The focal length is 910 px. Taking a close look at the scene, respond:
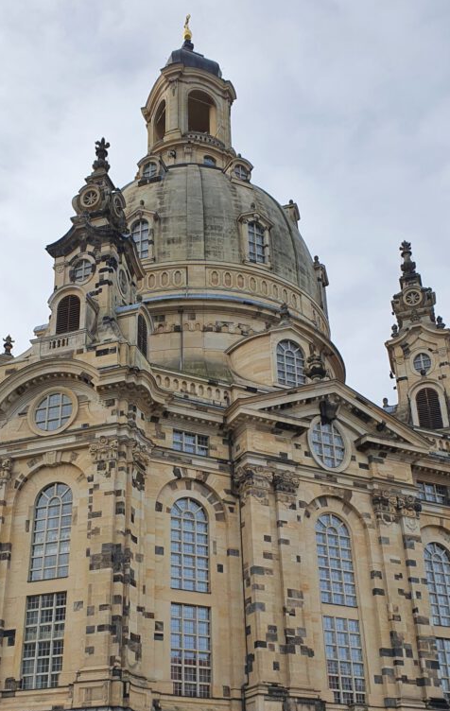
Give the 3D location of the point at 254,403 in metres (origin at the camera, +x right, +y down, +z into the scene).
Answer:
(1.33, 2.14, 40.79)

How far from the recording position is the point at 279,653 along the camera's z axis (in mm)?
36234

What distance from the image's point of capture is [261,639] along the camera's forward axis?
3608 centimetres

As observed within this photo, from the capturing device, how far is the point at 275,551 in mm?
38505

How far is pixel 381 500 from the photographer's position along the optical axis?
42.6 meters

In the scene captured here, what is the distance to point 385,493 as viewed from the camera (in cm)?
4297

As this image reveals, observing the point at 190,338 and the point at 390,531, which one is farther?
the point at 190,338

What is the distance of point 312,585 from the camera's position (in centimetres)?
3906

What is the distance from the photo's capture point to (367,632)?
130ft

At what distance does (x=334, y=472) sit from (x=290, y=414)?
3.37 meters

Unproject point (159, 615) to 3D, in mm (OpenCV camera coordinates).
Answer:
(-2627, 10390, 35990)

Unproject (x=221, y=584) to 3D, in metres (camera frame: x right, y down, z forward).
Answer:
(-0.14, 9.68, 38.10)

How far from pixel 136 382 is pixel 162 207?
20705 millimetres

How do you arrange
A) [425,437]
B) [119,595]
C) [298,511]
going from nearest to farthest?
[119,595], [298,511], [425,437]

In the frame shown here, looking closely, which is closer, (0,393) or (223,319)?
(0,393)

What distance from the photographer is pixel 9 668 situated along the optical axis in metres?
34.2

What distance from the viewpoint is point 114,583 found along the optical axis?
33.7 metres

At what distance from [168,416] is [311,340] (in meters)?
14.8

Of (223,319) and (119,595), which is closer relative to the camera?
(119,595)

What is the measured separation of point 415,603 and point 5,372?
69.4 feet

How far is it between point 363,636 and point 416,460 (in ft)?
32.0

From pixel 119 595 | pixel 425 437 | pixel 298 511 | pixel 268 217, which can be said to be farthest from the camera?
pixel 268 217

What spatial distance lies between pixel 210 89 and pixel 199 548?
4274 centimetres
